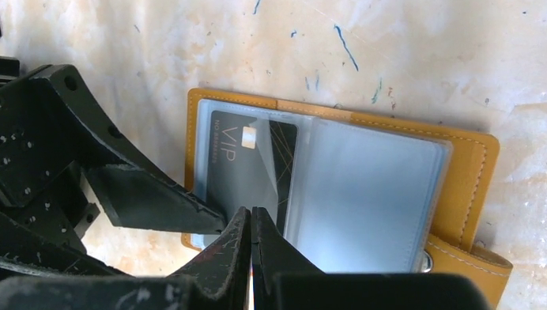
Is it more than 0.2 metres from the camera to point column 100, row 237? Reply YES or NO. YES
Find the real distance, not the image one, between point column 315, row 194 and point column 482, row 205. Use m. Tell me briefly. The real-world distance between point column 315, row 194 and point column 482, row 205 is approximately 0.069 metres.
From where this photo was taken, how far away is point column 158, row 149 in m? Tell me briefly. Point column 158, row 149 appears at a camera distance of 0.237 metres.
